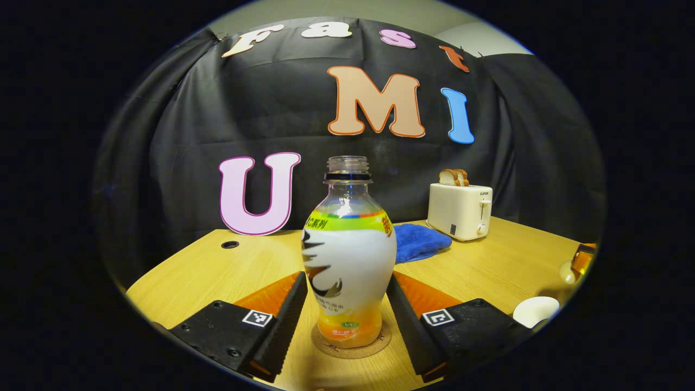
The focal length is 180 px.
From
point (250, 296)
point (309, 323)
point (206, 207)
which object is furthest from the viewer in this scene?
point (206, 207)

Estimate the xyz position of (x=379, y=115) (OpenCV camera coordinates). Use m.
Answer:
(0.106, -0.296, 0.476)

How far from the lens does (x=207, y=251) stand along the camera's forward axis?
33.6 cm

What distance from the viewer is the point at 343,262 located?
0.302ft

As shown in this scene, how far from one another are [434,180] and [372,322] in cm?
57.6

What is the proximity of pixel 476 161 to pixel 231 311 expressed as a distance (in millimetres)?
876

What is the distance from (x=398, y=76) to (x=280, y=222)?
2.307ft

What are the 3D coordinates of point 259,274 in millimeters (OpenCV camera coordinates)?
(-165, 163, 274)

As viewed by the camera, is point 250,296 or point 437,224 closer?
point 250,296

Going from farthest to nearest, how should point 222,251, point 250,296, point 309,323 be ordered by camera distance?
point 222,251, point 309,323, point 250,296

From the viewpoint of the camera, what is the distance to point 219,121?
0.419 metres

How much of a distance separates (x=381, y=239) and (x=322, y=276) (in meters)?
0.045

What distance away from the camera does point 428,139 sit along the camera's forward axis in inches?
20.75

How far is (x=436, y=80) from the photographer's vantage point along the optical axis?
18.77 inches

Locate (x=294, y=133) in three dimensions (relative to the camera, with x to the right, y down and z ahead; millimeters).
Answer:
(-154, -226, 470)

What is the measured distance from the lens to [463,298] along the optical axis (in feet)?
0.547

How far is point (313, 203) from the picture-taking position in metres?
0.528

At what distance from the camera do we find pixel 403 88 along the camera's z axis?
46.2 centimetres

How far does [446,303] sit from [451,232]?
0.380m

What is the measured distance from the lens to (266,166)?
493 millimetres

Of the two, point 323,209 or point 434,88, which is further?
point 434,88

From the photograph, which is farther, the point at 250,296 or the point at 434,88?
the point at 434,88

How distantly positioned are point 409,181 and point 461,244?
0.944 feet
